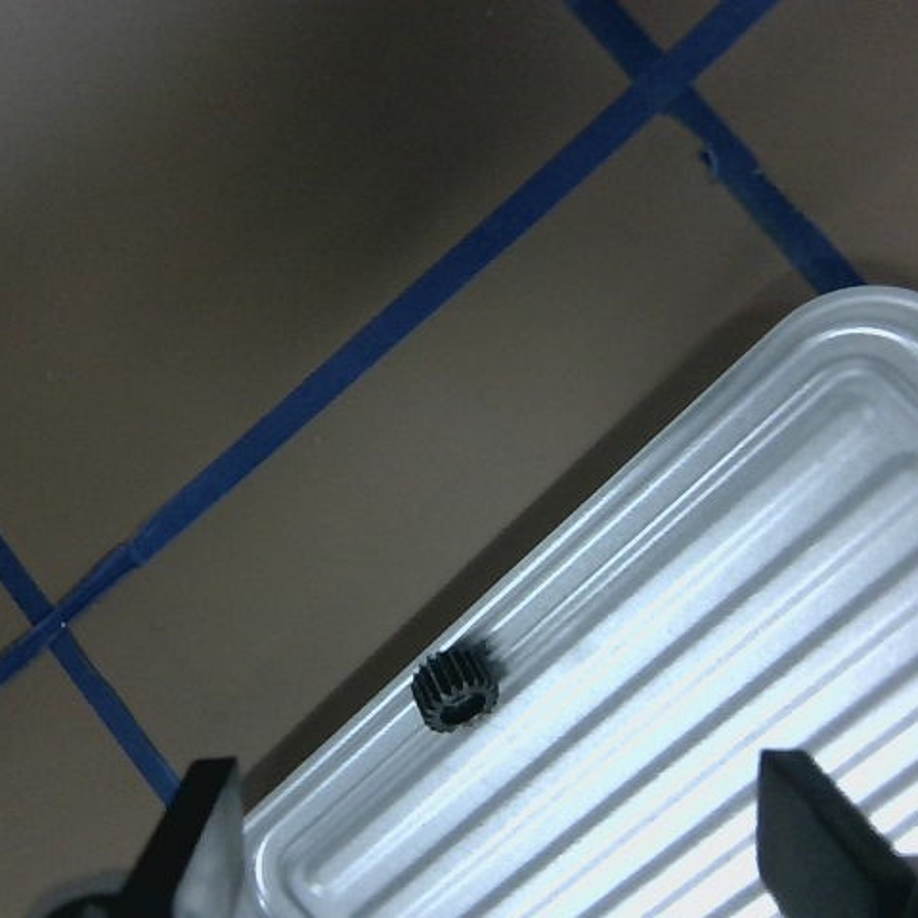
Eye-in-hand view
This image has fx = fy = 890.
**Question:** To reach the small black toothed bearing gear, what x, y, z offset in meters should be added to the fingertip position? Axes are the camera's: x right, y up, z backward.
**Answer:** (-0.006, -0.001, -0.071)

